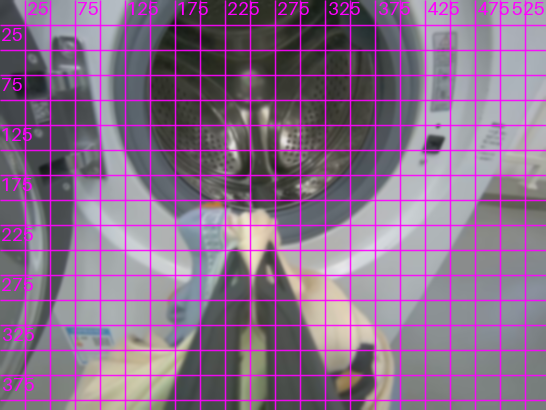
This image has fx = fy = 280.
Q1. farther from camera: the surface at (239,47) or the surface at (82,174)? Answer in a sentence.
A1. Of the surface at (239,47) and the surface at (82,174), the more distant from the viewpoint is the surface at (239,47).

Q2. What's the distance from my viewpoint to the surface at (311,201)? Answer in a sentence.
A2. Looking through the camera, the surface at (311,201) is about 38.5 cm away.

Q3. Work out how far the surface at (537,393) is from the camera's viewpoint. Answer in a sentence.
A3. Relative to the camera, the surface at (537,393) sits at a depth of 54.0 cm.

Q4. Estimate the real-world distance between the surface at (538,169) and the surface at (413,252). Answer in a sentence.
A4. The vector from the surface at (538,169) to the surface at (413,252) has a length of 126.3 cm.

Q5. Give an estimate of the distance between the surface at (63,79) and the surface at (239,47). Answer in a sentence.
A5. distance from the surface at (63,79) to the surface at (239,47) is roughly 33.5 cm

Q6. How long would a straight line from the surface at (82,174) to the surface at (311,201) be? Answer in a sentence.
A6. From the surface at (82,174) to the surface at (311,201) it is 27.2 cm.

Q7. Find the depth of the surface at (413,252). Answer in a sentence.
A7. The depth of the surface at (413,252) is 40.0 cm.

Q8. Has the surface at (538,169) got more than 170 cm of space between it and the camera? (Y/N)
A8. N

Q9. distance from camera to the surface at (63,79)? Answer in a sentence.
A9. Measured from the camera, the surface at (63,79) is 21.3 cm away.

